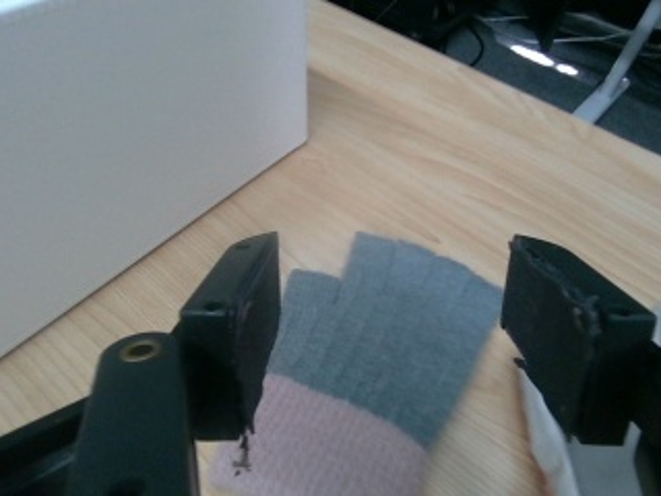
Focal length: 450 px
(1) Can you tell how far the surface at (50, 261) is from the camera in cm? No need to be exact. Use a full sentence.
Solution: In this image, the depth of the surface at (50, 261) is roughly 21 centimeters.
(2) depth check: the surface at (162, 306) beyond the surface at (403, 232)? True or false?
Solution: False
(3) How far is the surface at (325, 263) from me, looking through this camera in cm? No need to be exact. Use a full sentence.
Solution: The surface at (325, 263) appears at a camera distance of 27 centimeters.
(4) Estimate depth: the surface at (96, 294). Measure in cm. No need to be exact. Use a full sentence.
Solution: Looking through the camera, the surface at (96, 294) is about 25 centimeters away.
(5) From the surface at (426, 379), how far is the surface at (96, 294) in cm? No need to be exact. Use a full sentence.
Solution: The distance from the surface at (426, 379) to the surface at (96, 294) is 18 centimeters.
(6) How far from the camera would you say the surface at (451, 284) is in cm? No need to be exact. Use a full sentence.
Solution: The distance from the camera to the surface at (451, 284) is 25 centimeters.
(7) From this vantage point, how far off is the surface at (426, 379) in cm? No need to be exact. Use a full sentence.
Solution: Looking through the camera, the surface at (426, 379) is about 21 centimeters away.
